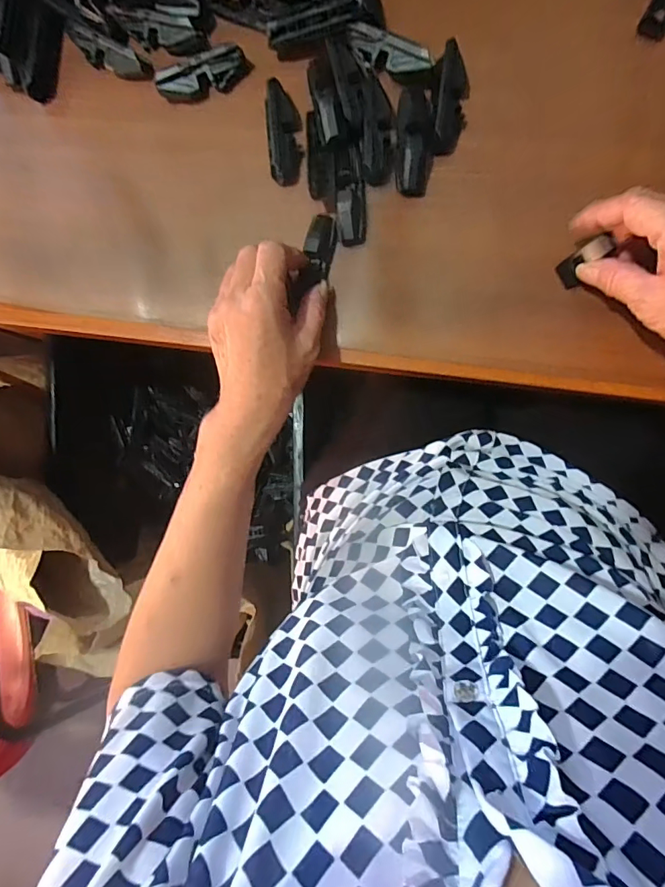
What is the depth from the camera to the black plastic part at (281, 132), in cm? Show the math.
Opposite edges: (276, 78), (284, 187)
Physical size across the view ≈ 8.6 cm
Size in pixels = √((284 − 276)² + (187 − 78)²) = 109 px
Focal length ≈ 460 px
Depth = focal length × physical size ÷ size in pixels = 460 × 8.6 ÷ 109 = 36.3 cm
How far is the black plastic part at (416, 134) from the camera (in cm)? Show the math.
Opposite edges: (414, 85), (414, 197)
Physical size across the view ≈ 8.3 cm
Size in pixels = 197 − 85 = 112 px
Depth = focal length × physical size ÷ size in pixels = 460 × 8.3 ÷ 112 = 34.1 cm
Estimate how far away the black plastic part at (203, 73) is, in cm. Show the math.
Opposite edges: (160, 95), (247, 58)
Physical size across the view ≈ 7.5 cm
Size in pixels = √((247 − 160)² + (95 − 58)²) = 95 px
Depth = focal length × physical size ÷ size in pixels = 460 × 7.5 ÷ 95 = 36.3 cm
